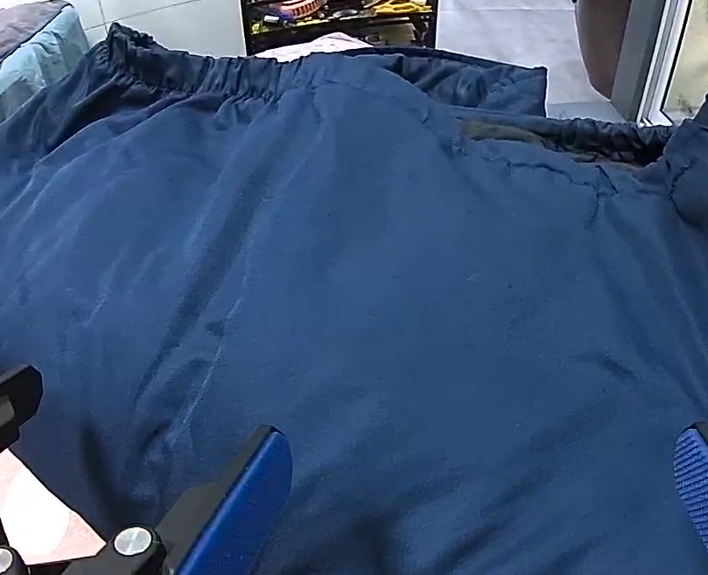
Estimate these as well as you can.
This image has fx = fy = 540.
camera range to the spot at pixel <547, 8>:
279.6 cm
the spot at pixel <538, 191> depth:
23.3 cm
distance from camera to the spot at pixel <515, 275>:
19.8 cm
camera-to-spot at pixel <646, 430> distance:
15.5 cm
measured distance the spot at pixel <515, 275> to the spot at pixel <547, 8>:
326.4 cm
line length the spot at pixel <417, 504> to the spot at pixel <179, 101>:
28.4 cm
